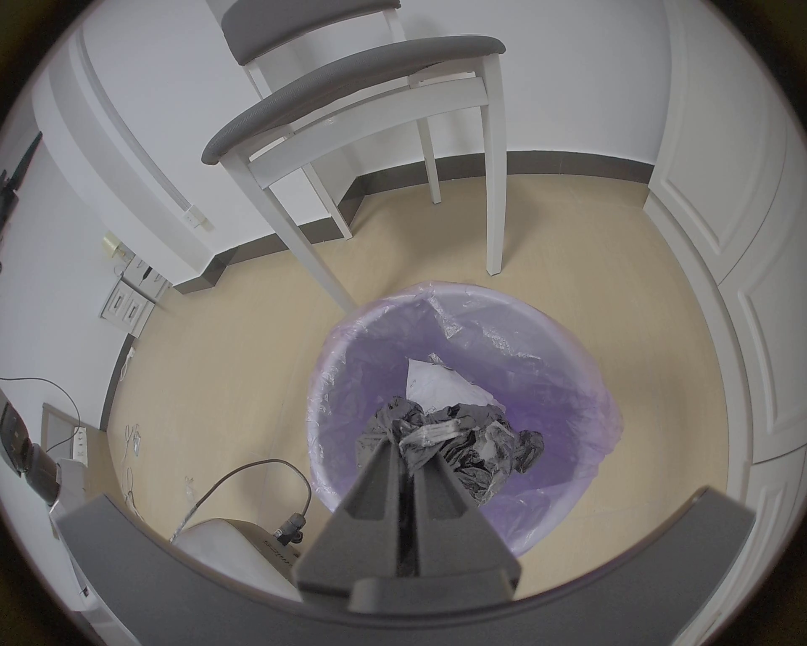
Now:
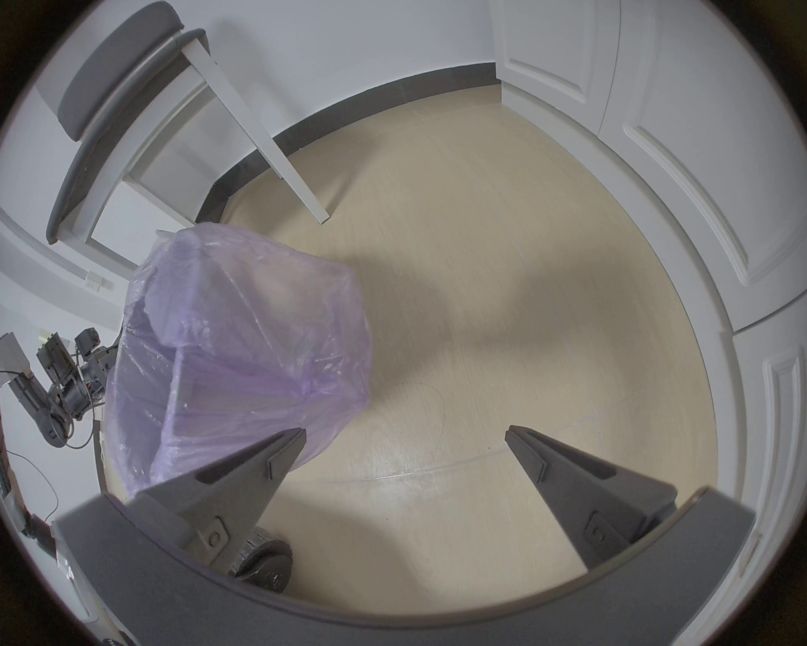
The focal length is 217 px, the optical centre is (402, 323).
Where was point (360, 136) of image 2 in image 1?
[519, 193]
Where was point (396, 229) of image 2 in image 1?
[564, 313]
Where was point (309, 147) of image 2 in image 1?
[462, 181]
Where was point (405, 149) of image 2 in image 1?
[567, 229]
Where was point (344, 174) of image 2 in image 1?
[509, 231]
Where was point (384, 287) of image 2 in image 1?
hidden
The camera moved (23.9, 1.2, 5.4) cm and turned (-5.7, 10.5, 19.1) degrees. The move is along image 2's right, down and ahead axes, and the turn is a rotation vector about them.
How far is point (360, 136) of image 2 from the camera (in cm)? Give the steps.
Match in image 1: (519, 193)
Lens distortion: too large to triangulate
Estimated depth ~ 54.3 cm
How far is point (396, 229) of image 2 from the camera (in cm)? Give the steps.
Match in image 1: (564, 313)
Lens distortion: too large to triangulate
Estimated depth ~ 37.3 cm
